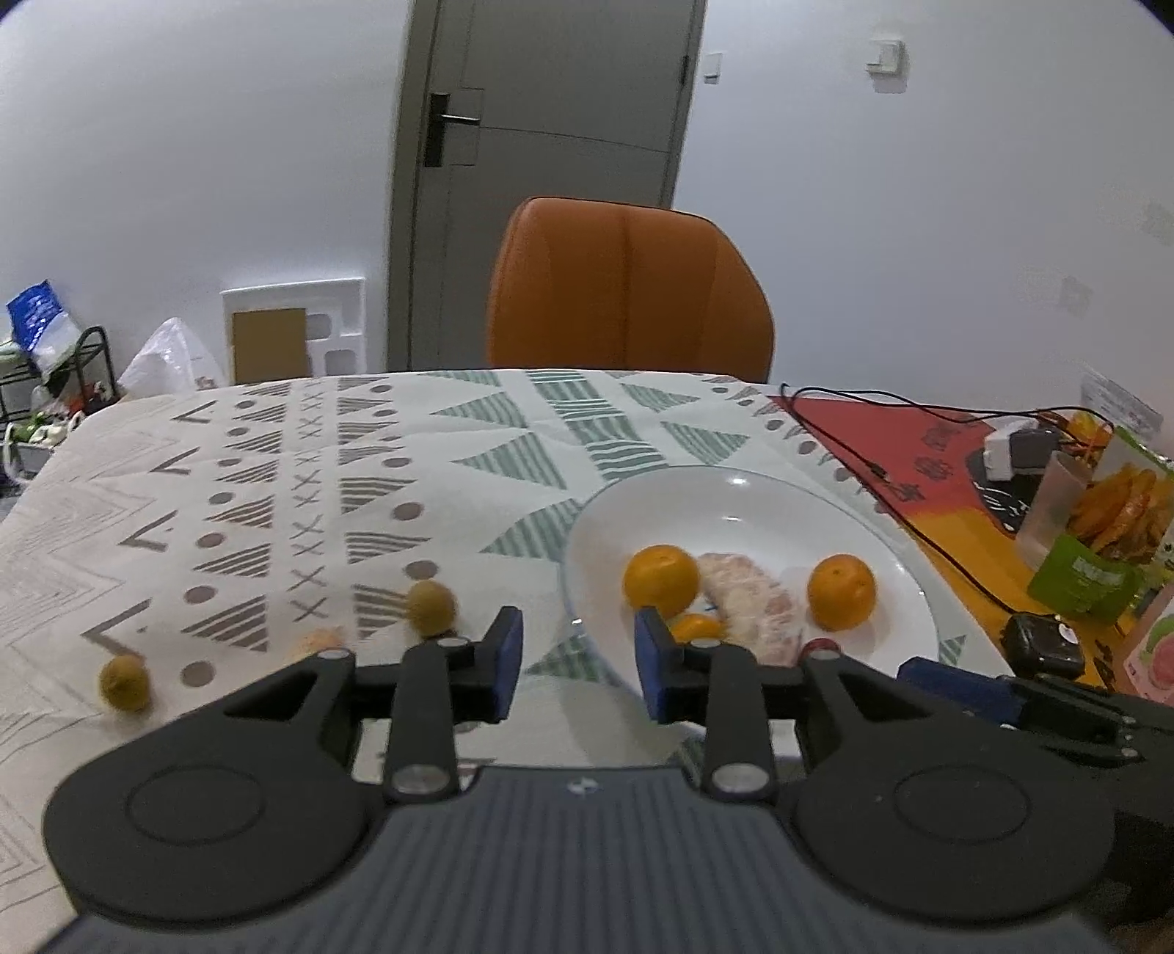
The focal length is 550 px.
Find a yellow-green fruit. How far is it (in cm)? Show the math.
Location: (430, 601)
Opposite edges: (406, 608), (456, 608)
Size in pixels = 456 - 406 = 50 px
Actual size: about 2.4 cm
Distance = focal length * actual size / size in pixels = 550 * 2.4 / 50 = 26.4 cm
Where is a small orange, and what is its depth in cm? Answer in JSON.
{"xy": [841, 588], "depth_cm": 27.0}
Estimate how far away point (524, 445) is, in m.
0.405
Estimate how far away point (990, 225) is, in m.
0.652
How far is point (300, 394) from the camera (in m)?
0.435
